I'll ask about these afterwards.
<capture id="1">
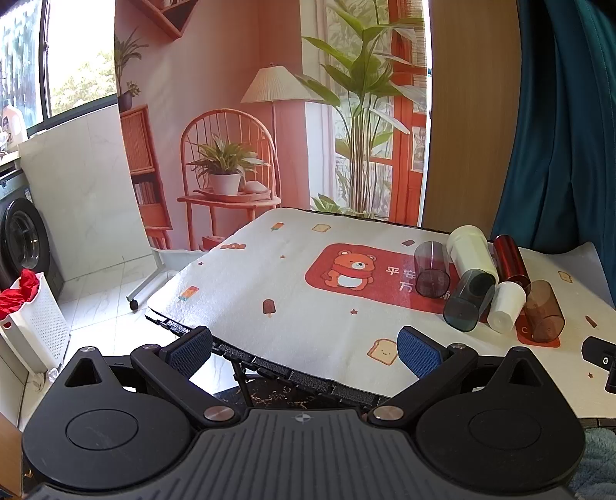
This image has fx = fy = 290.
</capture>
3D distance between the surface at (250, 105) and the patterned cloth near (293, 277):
0.64 m.
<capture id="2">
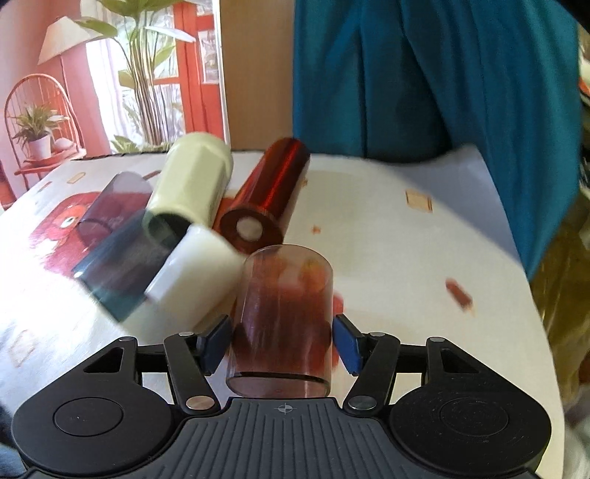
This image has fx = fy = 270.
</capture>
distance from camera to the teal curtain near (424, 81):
0.27 m.
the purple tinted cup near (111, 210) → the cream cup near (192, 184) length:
0.10 m.
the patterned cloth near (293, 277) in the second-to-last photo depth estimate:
0.54 m.
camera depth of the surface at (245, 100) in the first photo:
0.83 m.
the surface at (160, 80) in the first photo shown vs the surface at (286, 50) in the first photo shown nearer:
The surface at (286, 50) in the first photo shown.
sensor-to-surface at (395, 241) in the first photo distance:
0.65 m.
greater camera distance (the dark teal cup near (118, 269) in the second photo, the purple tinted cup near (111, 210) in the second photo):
The purple tinted cup.
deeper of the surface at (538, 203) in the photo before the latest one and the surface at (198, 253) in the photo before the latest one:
The surface at (198, 253) in the photo before the latest one.
